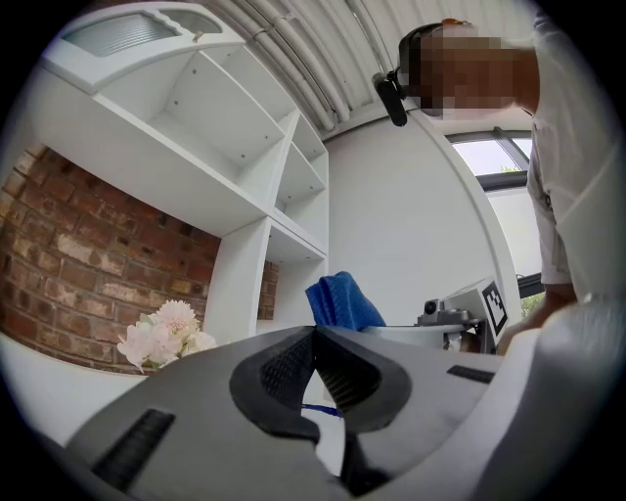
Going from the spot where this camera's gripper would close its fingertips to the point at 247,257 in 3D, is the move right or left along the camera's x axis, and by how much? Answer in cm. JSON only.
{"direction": "left", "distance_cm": 15.1}

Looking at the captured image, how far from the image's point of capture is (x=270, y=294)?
66.0 cm

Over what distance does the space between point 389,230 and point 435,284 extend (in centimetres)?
36.7

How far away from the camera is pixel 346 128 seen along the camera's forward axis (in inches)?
48.91

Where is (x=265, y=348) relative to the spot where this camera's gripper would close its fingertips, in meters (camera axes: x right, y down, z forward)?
(-0.033, -0.001, -0.043)

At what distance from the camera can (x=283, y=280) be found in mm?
583

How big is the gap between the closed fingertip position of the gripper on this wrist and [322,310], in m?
0.012

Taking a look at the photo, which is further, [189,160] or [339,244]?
[339,244]

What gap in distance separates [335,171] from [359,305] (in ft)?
4.195

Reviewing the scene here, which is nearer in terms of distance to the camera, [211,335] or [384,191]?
[211,335]

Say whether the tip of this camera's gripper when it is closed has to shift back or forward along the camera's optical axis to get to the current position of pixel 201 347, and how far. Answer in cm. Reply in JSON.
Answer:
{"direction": "forward", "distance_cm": 2.2}

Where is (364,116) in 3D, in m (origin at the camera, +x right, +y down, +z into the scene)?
(0.498, -1.314, 1.117)

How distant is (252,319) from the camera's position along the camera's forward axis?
0.241 metres

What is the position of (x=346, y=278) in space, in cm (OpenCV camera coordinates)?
(3.1, 2.7, 13.4)

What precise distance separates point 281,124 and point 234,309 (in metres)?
0.716

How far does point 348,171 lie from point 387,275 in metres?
0.863

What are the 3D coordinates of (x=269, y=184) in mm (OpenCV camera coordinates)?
(-109, -162, 339)

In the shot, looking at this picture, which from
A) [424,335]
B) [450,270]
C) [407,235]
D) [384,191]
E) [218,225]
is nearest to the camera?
[424,335]

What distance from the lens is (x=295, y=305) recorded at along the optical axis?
1.677 feet

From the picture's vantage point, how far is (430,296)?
1.831ft

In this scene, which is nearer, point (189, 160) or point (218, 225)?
point (189, 160)

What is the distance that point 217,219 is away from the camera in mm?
335

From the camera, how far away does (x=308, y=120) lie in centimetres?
106.9

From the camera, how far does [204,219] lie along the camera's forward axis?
0.333m

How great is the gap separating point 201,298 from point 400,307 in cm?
81.5

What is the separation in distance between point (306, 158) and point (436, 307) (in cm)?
92.4

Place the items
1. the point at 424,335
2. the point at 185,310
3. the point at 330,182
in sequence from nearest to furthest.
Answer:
the point at 424,335 → the point at 185,310 → the point at 330,182
